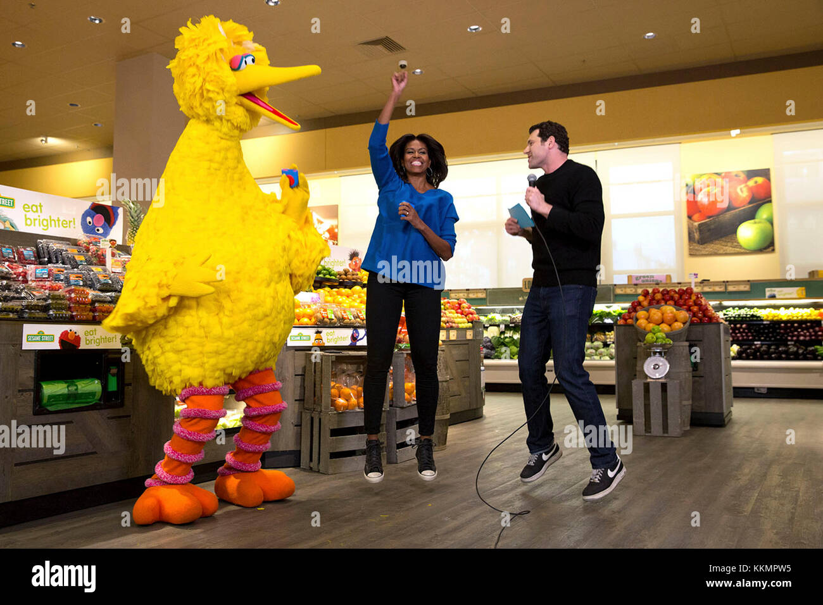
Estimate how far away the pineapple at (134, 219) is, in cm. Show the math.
Opposite edges: (126, 199), (132, 244)
Real size ≈ 25.9 cm
Size in pixels = √((132 - 126)² + (244 - 199)²) = 45 px
Focal length ≈ 640 px
Depth = focal length · real size / size in pixels = 640 · 25.9 / 45 = 368.4 cm
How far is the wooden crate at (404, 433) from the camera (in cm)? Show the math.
Opposite edges: (401, 407), (402, 462)
Real size ≈ 32.7 cm
Size in pixels = √((402 - 401)² + (462 - 407)²) = 55 px
Depth = focal length · real size / size in pixels = 640 · 32.7 / 55 = 380.5 cm
